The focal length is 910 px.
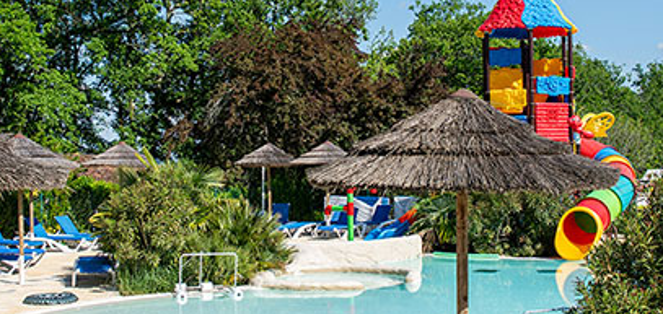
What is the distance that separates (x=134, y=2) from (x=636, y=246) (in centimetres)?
2731

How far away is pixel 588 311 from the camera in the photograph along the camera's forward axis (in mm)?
7251

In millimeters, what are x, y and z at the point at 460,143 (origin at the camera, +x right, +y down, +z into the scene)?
(882, -90, 6259)

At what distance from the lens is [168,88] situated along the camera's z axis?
112ft

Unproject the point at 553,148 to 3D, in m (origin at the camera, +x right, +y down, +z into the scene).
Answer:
(1.56, -0.06, 6.45)

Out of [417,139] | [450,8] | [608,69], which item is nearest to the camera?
[417,139]

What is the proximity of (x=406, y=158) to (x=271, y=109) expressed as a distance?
21.8 metres

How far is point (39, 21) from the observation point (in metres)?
31.6

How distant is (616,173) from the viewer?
21.5 ft

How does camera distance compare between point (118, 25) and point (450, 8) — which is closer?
point (118, 25)

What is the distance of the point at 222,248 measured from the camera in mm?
15804

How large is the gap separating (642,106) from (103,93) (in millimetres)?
49281

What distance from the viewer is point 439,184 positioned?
600cm

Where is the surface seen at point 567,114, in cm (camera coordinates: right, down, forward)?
(588, -106, 2279)

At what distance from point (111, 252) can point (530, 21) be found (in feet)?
41.2

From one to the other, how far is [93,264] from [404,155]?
10.8m

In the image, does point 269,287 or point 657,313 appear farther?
point 269,287

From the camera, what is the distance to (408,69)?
31.5 m

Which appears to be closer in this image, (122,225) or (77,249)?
(122,225)

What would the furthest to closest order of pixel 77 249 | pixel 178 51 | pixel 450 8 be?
1. pixel 450 8
2. pixel 178 51
3. pixel 77 249

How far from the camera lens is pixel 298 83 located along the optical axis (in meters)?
27.8

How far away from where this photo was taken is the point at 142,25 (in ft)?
108

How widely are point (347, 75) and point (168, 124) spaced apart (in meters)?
9.06
